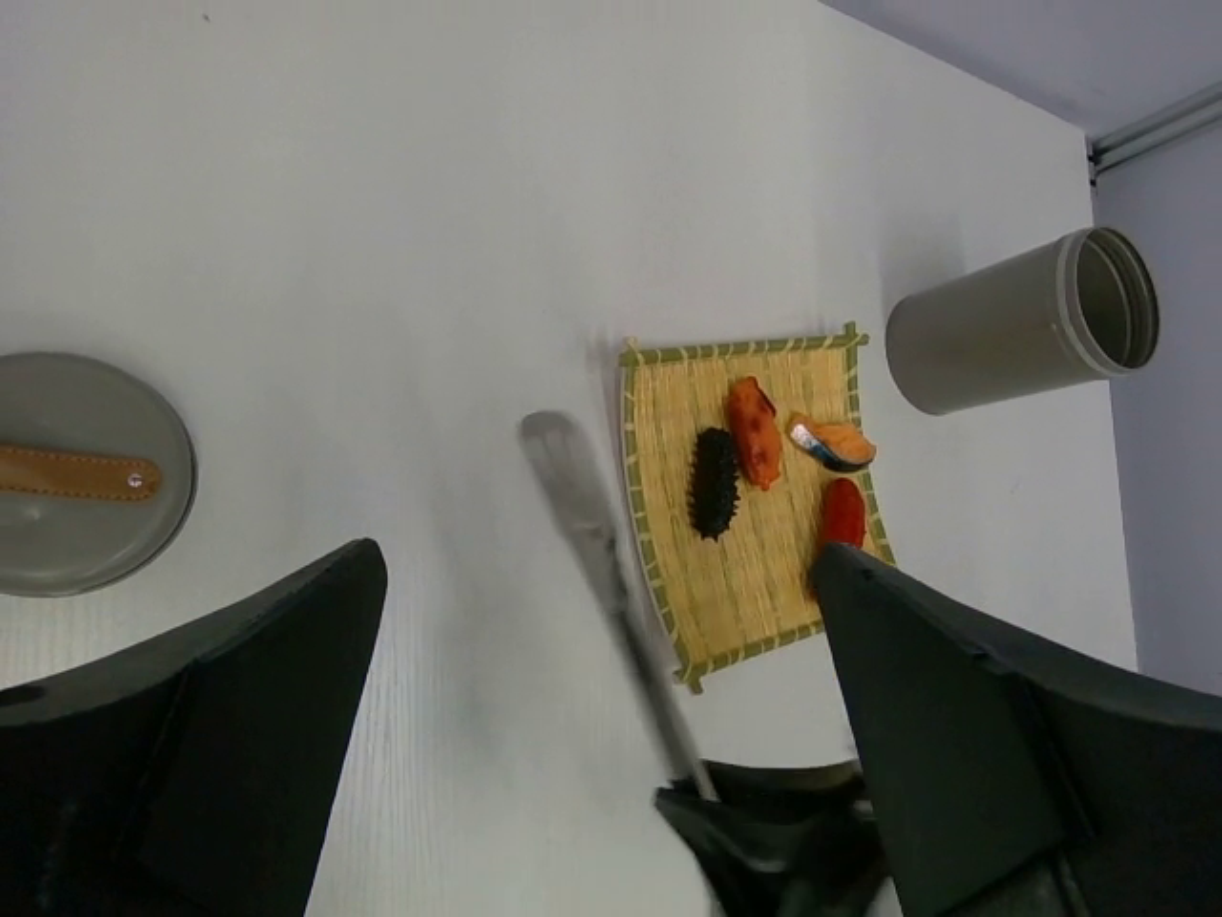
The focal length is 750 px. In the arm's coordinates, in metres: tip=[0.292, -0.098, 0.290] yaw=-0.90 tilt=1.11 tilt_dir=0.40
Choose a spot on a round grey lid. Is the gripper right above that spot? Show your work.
Round grey lid: at (86, 409)
Spot straight below the gripper: (357, 582)
Offset right in the image ≈ -0.125 m
Offset up in the image ≈ 0.072 m
Image right, in the arm's axes = (cos(yaw), sin(yaw)) = (cos(-0.90), sin(-0.90)) = (0.622, -0.783)
Image up, in the arm's axes = (-sin(yaw), cos(yaw)) = (0.783, 0.622)
Move = offset right × image right + offset up × image up = -0.125 × (0.622, -0.783) + 0.072 × (0.783, 0.622) = (-0.021, 0.143) m
New position = tip + move = (0.292, -0.098) + (-0.021, 0.143) = (0.271, 0.045) m
Length of the move = √((-0.021)² + 0.143²) = 0.145 m
Lined up (within 0.02 m)? 0.145 ≥ 0.02, so no
